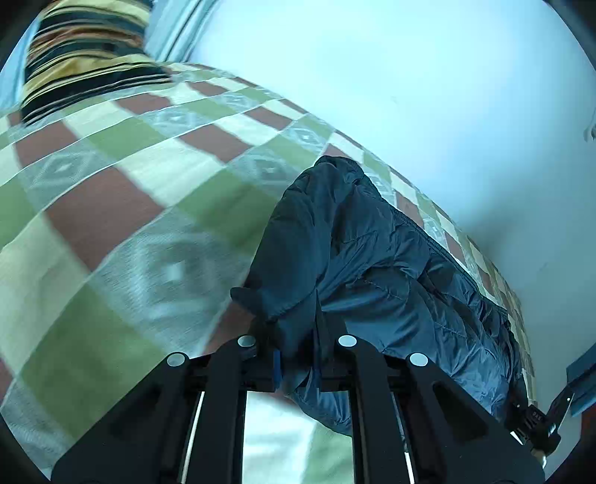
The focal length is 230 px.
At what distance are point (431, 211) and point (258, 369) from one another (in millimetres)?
682

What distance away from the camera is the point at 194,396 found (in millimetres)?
55

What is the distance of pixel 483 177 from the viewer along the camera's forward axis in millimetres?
566

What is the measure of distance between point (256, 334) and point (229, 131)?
35.9 centimetres

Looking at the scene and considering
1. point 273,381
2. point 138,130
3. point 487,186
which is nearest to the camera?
point 273,381

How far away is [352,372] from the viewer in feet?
0.204

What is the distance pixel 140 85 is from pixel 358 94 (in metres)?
0.598

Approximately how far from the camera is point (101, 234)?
14.2cm

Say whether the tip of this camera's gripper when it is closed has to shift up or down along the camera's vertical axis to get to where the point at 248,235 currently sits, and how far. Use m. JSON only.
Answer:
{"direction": "up", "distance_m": 0.040}

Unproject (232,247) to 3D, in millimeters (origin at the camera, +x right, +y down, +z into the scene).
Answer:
(-61, 6, 208)

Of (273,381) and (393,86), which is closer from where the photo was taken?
(273,381)

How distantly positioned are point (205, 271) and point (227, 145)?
22.2 cm

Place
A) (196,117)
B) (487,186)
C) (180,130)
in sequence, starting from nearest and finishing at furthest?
(180,130) → (196,117) → (487,186)

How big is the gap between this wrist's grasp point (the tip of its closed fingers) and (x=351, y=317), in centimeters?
5.4

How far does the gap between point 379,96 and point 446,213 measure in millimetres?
452

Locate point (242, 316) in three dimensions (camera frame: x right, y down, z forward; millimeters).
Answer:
(-44, 59, 171)

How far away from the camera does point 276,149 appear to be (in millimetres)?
377

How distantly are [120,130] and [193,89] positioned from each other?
0.273m

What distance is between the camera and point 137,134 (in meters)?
0.236

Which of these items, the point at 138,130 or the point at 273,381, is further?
the point at 138,130

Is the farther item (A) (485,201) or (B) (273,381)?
(A) (485,201)

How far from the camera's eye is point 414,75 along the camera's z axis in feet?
1.594

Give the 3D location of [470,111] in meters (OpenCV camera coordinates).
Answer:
(0.533, -0.400, 0.475)

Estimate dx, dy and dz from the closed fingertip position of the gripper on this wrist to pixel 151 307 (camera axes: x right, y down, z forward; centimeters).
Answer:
(-10.5, 1.3, 0.5)

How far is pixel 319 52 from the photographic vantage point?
52.9 cm

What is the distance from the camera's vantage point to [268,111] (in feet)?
1.611

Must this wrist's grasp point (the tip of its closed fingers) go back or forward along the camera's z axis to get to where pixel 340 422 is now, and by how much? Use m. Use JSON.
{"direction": "back", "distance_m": 0.024}
